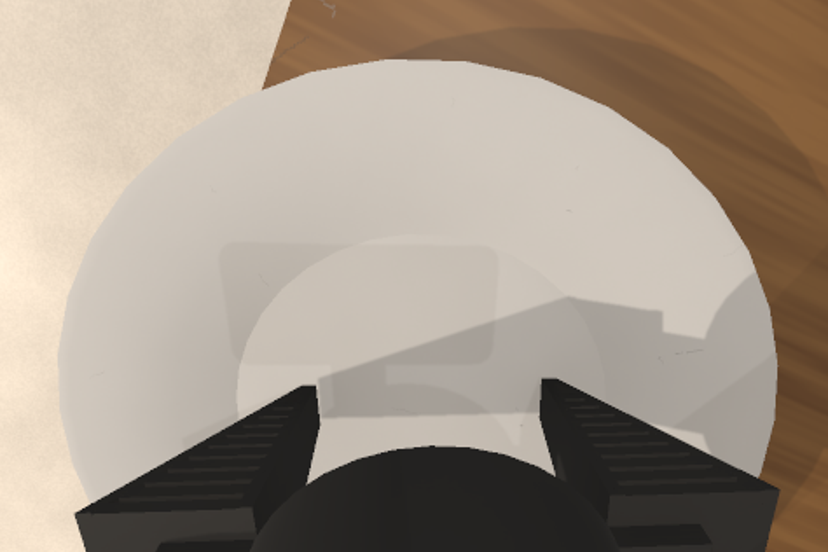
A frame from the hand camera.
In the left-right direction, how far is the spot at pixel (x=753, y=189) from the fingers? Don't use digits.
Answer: Right: nine centimetres
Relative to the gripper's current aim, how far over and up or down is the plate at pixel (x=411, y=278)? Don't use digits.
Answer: Left: zero centimetres and up: four centimetres
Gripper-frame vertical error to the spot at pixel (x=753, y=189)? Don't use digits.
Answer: Up: six centimetres
